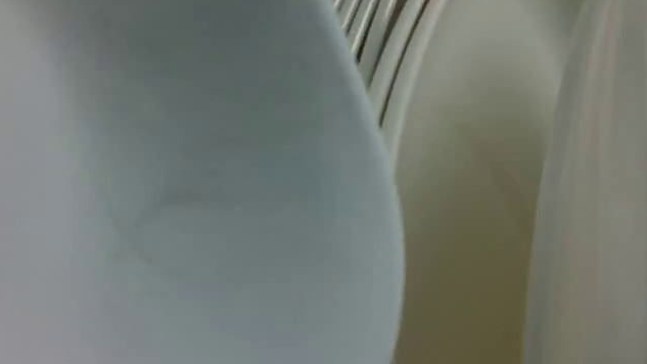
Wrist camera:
extra camera distance the point at [398, 46] compared to the point at [241, 209]:
0.125 m.
the point at [61, 64] range from camera:
0.116 m.
depth to the point at [481, 290]:
0.273 m.
the point at [165, 170] depth from viewpoint:
0.118 m.
deeper of the point at [326, 345] and the point at [473, 39]:
The point at [473, 39].
